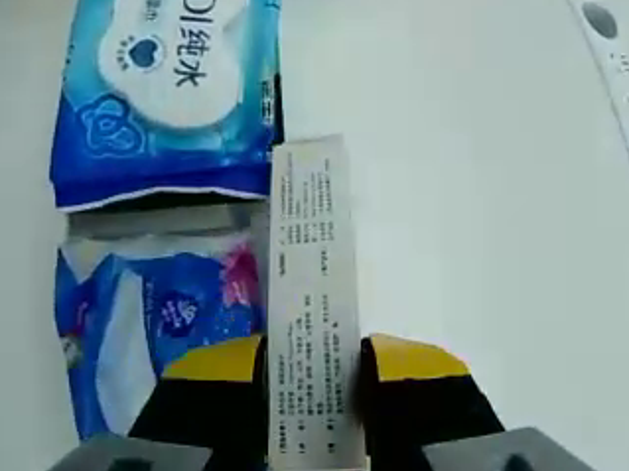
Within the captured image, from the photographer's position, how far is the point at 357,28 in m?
0.23

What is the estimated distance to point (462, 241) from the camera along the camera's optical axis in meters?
0.22

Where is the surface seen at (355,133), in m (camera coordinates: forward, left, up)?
(0.222, -0.023, 0.056)

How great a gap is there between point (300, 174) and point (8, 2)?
28.2 centimetres

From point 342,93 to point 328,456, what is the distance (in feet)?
0.61

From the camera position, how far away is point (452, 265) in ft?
0.71

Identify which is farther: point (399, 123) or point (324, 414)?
point (399, 123)

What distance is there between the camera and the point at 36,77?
0.687ft

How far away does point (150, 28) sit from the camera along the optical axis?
17.4 centimetres

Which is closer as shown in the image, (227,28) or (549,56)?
(227,28)

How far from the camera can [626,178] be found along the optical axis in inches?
9.29

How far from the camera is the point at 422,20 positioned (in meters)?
0.24

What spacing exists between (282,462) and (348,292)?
0.175 ft

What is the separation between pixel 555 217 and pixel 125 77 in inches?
9.87

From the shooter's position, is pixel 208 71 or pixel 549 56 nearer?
pixel 208 71

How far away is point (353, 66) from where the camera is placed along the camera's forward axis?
0.23 m

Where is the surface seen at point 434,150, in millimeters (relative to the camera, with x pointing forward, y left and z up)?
(225, -68, 47)
